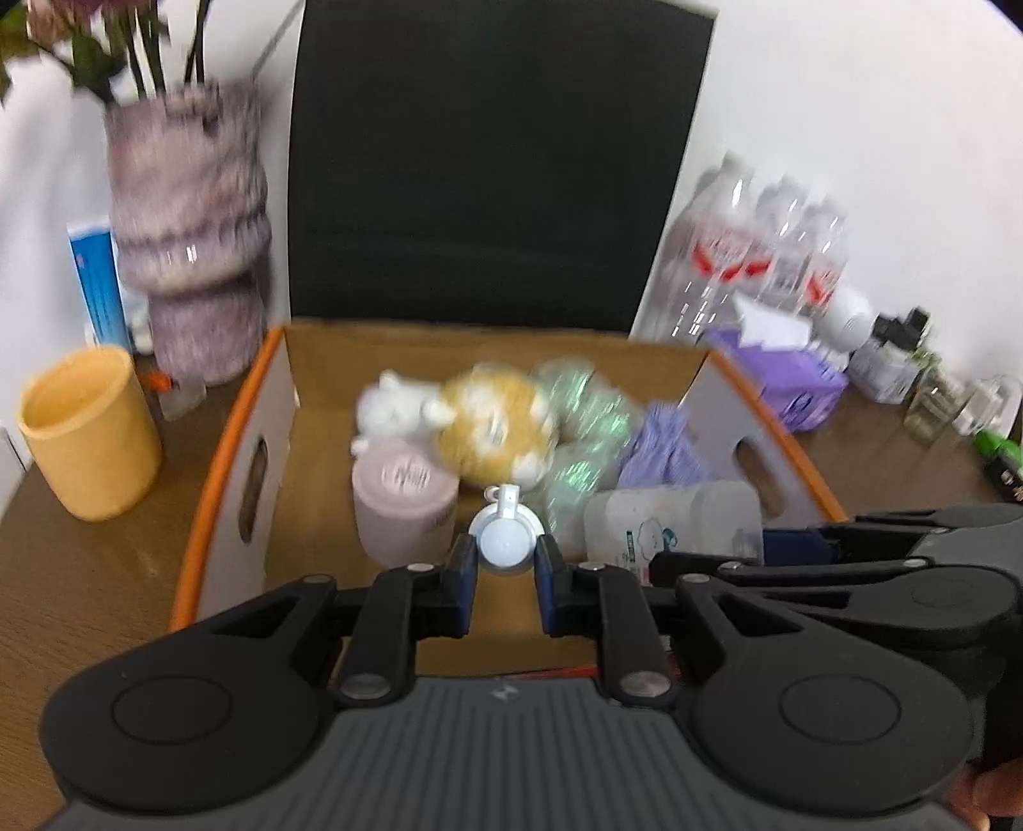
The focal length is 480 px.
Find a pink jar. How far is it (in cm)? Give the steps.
Position in the image: (403, 505)
Opposite edges: (354, 507), (457, 498)
Apparent size = sqrt((457 - 354)^2 + (507 - 498)^2) = 103 px
Real size: about 5.2 cm
Distance = focal length * real size / apparent size = 480 * 5.2 / 103 = 24.2 cm
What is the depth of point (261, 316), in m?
0.37
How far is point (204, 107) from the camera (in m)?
0.20
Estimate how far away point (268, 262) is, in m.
0.37
